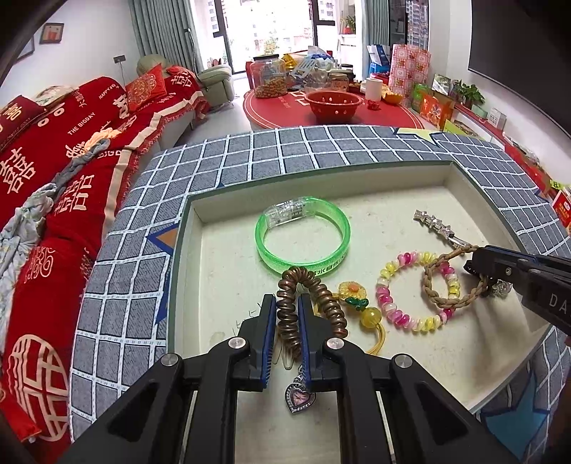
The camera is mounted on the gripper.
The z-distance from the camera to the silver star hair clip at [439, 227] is 16.7 cm.
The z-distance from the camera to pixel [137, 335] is 14.0 cm.
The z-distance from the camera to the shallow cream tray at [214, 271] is 17.0 cm.
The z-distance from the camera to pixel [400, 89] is 168.3 cm.
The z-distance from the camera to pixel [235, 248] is 18.1 cm.
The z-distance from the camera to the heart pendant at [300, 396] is 10.4 cm.
